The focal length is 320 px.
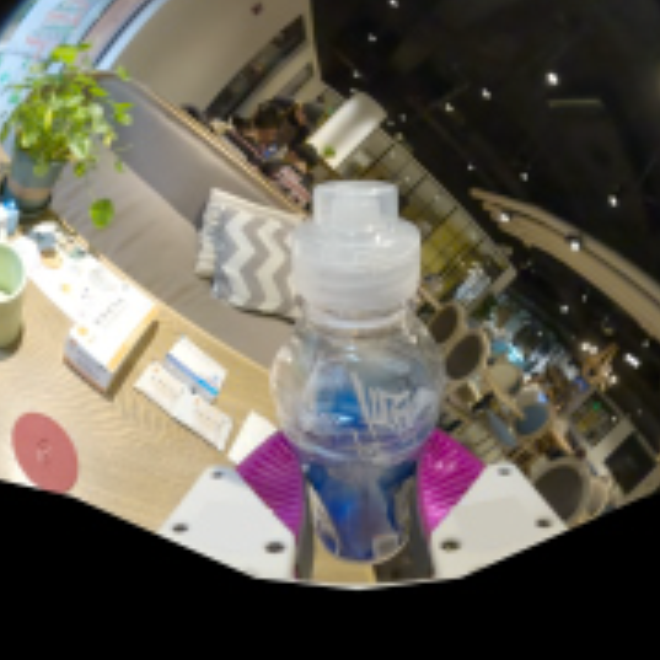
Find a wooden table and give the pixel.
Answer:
[94,440]

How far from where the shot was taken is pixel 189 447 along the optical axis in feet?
1.222

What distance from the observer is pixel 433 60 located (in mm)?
2625

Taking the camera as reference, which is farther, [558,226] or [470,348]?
[558,226]

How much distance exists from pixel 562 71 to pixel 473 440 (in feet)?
12.849

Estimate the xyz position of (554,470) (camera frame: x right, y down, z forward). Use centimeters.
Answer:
(122.4, 83.9, 134.6)

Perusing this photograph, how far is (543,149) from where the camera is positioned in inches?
99.83

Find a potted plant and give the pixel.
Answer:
[68, 119]

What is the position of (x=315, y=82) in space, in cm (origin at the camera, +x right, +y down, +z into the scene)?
(-38.7, -445.7, 460.2)

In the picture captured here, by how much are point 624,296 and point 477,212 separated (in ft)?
11.674

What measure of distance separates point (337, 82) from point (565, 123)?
4207 millimetres

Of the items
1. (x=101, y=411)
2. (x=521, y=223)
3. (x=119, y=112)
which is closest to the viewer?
(x=101, y=411)

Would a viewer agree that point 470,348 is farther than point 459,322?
No

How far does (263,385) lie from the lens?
581 millimetres

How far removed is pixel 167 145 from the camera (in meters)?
1.122

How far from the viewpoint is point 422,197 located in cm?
561.8

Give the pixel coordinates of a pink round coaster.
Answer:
[42, 447]

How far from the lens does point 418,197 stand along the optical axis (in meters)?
5.618

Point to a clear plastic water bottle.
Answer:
[355, 385]

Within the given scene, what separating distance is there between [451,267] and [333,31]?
4.937 meters

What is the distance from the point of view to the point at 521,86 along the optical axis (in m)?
1.940
